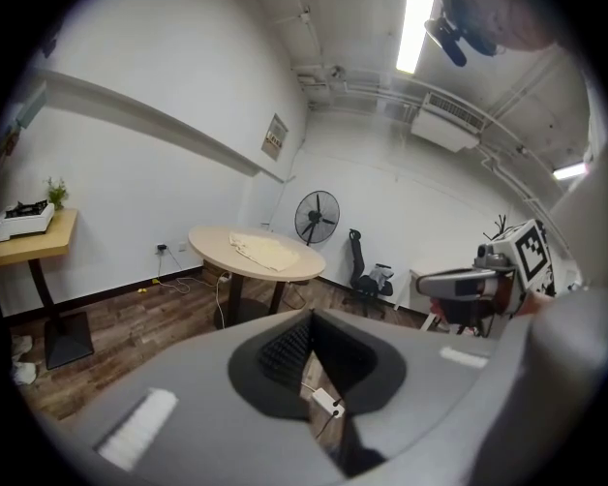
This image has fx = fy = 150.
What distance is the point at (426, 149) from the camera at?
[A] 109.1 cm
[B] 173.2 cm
B
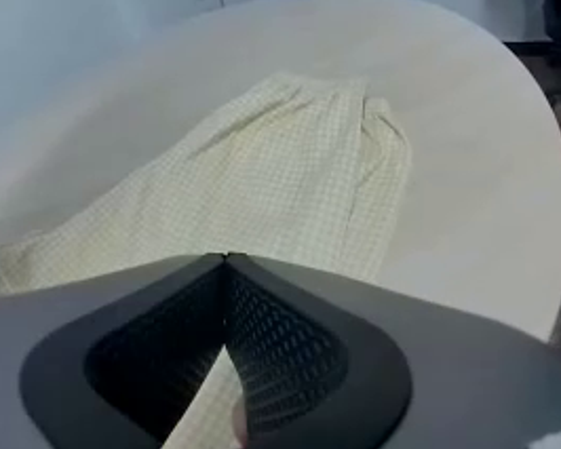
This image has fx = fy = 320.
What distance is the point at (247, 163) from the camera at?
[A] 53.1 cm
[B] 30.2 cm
B
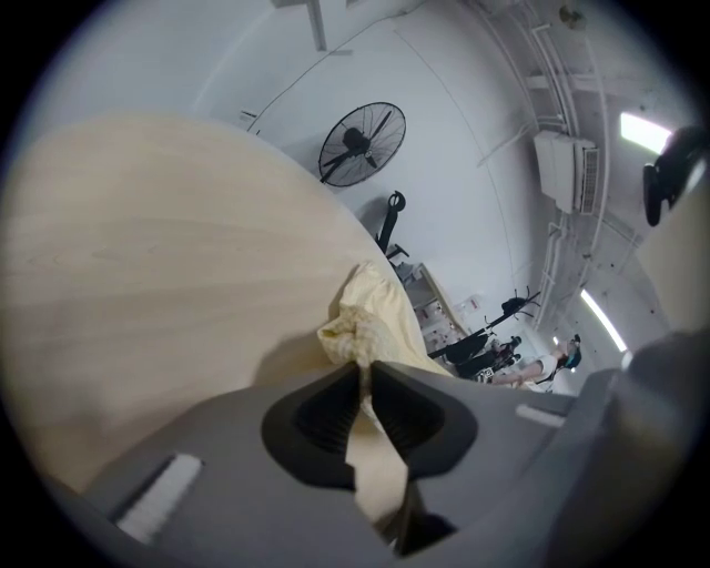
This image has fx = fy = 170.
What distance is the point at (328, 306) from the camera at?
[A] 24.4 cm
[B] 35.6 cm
A
